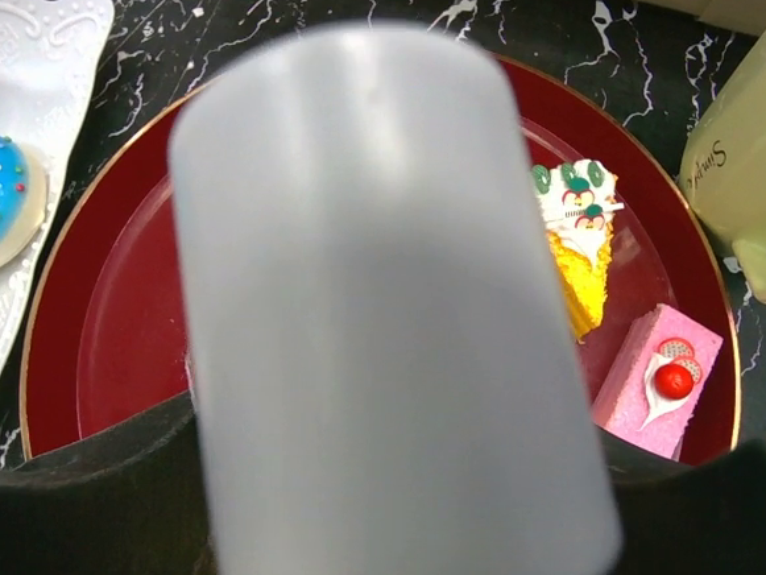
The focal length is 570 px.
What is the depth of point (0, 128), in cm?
29.6
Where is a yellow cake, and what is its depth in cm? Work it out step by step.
Position in the image: (575, 187)
Endpoints: (571, 164), (604, 305)
Span in the image = √((604 − 571)² + (305 − 164)²) = 145 px
Physical span ≈ 6.2 cm
Depth = focal length × physical span / span in the image = 570 × 6.2 / 145 = 24.4 cm
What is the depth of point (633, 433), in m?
0.22
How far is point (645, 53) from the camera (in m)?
0.31
